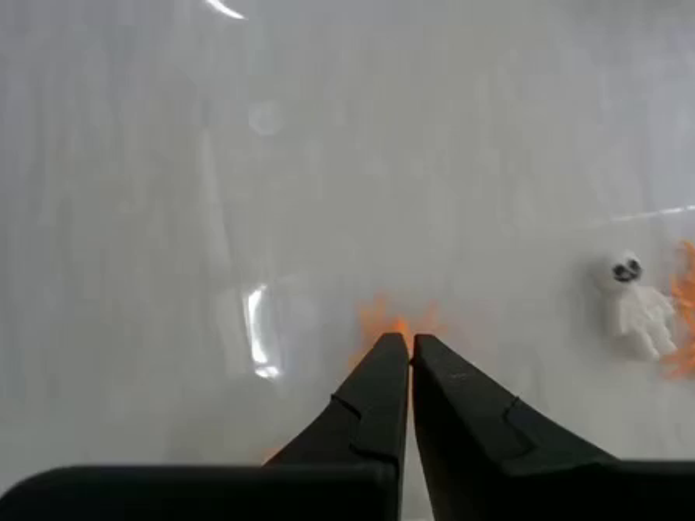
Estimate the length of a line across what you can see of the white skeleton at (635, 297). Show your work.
Real size ≈ 3.3 cm
Edges: (627, 252), (648, 360)
Size in pixels = √((648 - 627)² + (360 - 252)²) = 110 px
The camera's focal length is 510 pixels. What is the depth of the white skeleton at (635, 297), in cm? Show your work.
Depth = focal length × real size / size in pixels = 510 × 3.3 / 110 = 15.3 cm
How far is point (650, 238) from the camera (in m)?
0.166
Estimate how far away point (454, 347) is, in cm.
15.6
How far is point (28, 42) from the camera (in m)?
0.163
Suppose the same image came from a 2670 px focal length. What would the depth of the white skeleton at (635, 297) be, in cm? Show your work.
Depth = focal length × real size / size in pixels = 2670 × 3.3 / 110 = 80.1 cm
